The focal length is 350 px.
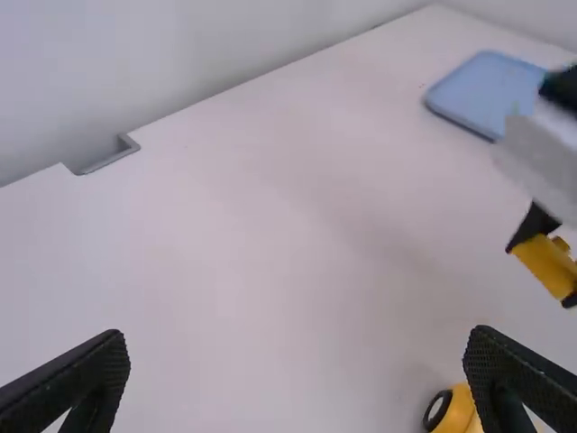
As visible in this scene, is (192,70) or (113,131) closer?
(113,131)

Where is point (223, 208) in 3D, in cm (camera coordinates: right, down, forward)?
(-6.5, -1.0, 31.5)

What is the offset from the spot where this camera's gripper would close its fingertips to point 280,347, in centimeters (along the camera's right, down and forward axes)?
(-1.1, 5.3, 14.5)

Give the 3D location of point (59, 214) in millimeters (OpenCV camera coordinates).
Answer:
(-197, -5, 291)

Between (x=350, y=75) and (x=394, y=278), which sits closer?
(x=394, y=278)

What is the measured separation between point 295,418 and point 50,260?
0.690 ft

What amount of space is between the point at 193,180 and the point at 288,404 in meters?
0.212

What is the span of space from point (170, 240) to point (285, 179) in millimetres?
125

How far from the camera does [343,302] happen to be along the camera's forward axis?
268 millimetres

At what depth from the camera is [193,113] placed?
1.333 ft

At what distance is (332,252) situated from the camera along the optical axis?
0.298 metres

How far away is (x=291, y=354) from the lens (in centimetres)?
23.8

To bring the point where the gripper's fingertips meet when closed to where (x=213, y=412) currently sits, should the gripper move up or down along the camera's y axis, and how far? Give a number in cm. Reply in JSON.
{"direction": "down", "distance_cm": 8.1}

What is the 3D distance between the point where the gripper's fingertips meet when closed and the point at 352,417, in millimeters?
154

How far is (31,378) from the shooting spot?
2.61 inches

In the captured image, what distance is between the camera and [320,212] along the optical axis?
32.7cm

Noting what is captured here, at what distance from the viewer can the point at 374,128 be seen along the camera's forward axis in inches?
16.82

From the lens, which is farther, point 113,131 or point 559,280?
point 113,131

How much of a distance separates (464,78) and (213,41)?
380mm

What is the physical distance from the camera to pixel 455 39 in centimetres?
65.6

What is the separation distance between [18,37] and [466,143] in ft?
1.503

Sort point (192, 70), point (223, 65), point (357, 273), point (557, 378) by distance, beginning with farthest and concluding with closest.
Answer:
point (223, 65) > point (192, 70) > point (357, 273) > point (557, 378)

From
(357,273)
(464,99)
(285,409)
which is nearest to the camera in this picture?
(285,409)

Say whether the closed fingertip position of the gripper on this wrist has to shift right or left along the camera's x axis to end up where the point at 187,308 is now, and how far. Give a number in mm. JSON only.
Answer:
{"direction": "left", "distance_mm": 78}

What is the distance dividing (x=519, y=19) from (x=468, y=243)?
0.635 metres

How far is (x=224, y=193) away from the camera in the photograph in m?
0.328

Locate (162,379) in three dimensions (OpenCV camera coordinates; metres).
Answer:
(-0.083, 0.099, 0.218)
